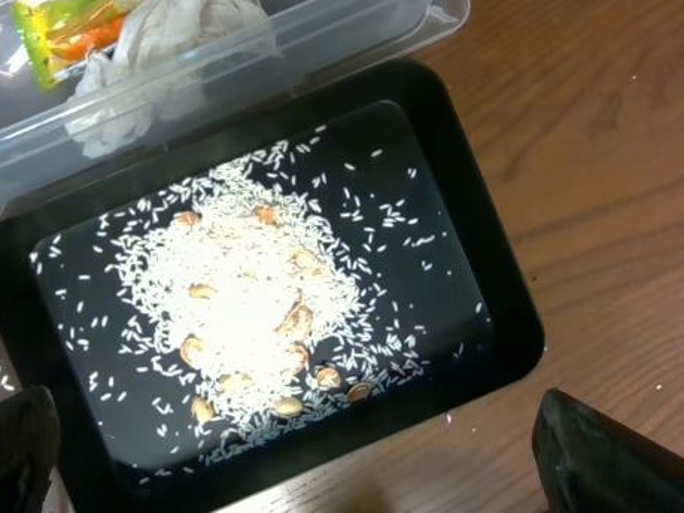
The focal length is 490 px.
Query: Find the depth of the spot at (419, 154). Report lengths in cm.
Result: 29.9 cm
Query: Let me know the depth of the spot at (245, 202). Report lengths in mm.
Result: 285 mm
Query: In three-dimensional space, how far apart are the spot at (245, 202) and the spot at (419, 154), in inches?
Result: 4.3 in
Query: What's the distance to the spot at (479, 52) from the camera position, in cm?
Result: 30.4 cm
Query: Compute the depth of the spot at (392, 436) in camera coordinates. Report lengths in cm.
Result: 26.8 cm
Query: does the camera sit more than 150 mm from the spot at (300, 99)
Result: yes
